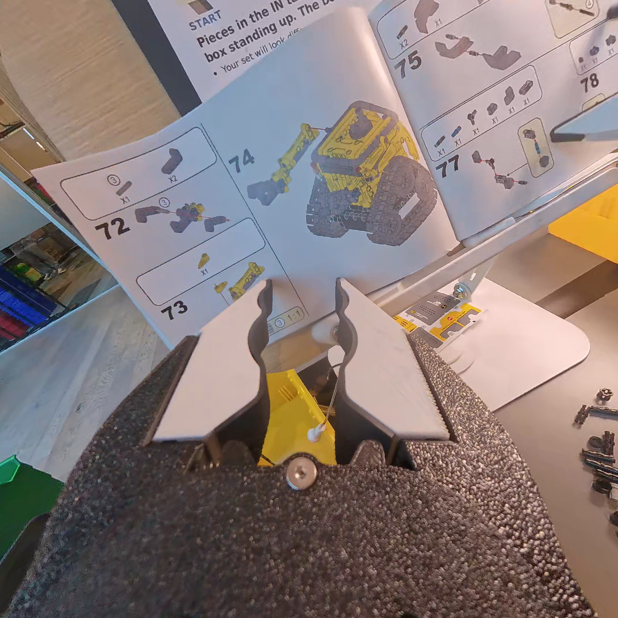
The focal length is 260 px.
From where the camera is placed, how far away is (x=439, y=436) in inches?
2.48

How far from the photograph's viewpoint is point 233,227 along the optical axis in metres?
0.138

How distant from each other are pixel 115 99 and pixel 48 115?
0.031 meters

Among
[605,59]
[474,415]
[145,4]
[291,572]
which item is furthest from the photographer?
[605,59]

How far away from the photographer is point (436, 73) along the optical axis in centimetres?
13.9

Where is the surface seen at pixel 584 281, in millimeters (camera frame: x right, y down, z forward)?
(299, -30, 281)

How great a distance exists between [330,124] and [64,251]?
647.7 cm

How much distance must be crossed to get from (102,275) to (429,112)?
5.168 m

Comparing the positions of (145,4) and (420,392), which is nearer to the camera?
(420,392)

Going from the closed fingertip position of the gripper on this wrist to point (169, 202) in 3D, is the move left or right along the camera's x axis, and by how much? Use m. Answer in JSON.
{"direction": "left", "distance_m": 0.070}

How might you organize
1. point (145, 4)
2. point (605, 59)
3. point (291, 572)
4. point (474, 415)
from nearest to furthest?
point (291, 572) < point (474, 415) < point (145, 4) < point (605, 59)

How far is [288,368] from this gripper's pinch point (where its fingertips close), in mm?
56

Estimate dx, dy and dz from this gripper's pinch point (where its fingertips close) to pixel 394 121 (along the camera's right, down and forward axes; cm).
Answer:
(4.5, -8.3, -1.8)

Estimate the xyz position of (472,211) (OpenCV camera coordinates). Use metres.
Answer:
(0.097, -0.057, 0.153)

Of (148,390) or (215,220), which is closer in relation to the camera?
(148,390)

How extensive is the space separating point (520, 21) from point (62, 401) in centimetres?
274.8

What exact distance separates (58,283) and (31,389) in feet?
10.238

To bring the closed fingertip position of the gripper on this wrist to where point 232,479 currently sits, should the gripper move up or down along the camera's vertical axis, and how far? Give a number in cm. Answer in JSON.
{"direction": "down", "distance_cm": 4.8}

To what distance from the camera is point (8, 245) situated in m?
2.856

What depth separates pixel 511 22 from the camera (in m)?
0.138

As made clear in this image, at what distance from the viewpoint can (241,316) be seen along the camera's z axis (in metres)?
0.104

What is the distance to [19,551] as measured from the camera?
0.234m

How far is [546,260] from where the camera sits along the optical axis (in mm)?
319

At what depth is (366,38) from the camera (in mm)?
129

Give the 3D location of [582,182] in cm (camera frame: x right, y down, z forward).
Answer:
(15.7, -7.3, 14.9)

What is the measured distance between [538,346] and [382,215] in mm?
231

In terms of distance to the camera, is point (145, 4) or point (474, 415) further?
point (145, 4)
